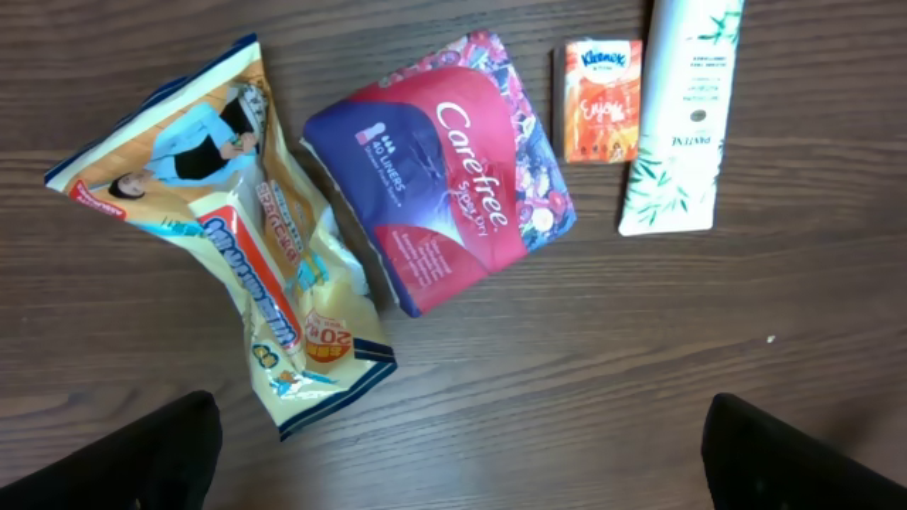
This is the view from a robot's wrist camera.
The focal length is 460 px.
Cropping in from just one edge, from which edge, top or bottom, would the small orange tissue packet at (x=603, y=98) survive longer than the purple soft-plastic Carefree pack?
bottom
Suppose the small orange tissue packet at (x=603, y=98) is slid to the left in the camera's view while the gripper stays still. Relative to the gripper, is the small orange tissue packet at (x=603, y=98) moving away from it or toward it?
toward it
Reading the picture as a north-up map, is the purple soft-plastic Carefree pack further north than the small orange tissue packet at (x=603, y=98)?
no
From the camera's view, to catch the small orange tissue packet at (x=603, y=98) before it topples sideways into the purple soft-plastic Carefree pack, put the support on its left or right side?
left
